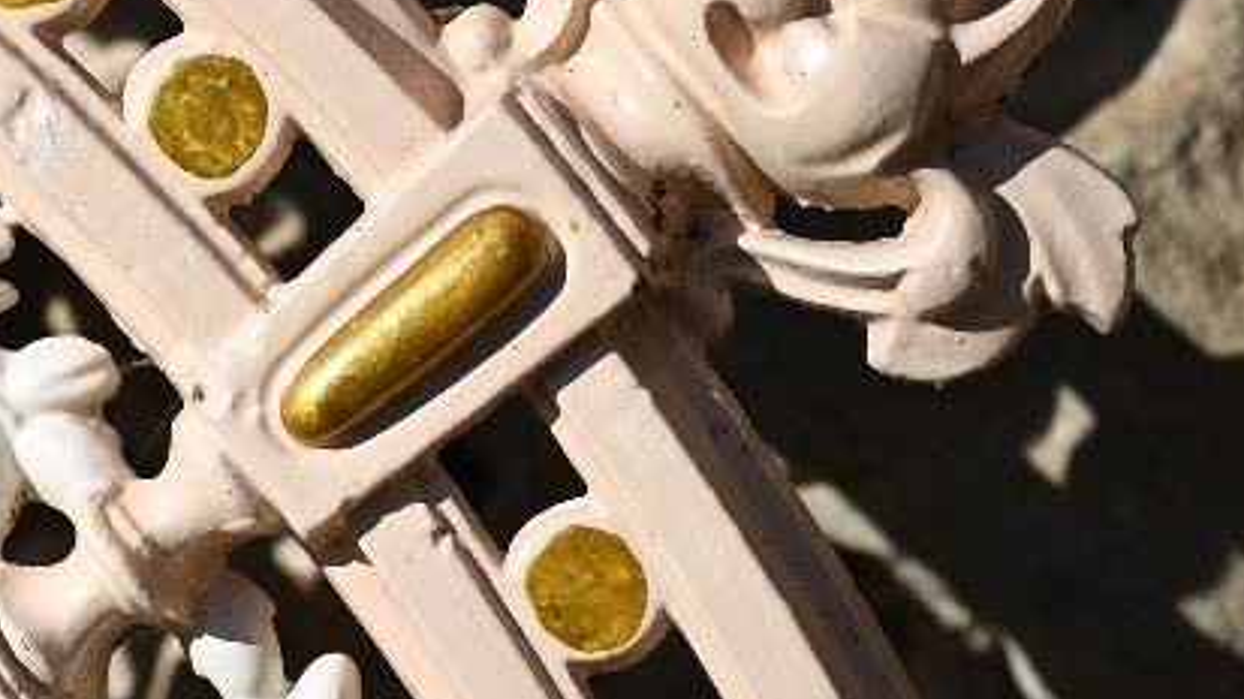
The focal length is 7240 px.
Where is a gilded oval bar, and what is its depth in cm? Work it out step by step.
Location: (420, 323)
Opposite edges: (287, 432), (540, 221)
Span in pixels = √((540 − 287)² + (432 − 221)²) = 329 px
True span ≈ 6.0 cm
Distance from the camera = focal length × true span / span in pixels = 7240 × 6.0 / 329 = 132.0 cm
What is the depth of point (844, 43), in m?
1.294
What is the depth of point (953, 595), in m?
1.570
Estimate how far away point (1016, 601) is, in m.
1.563
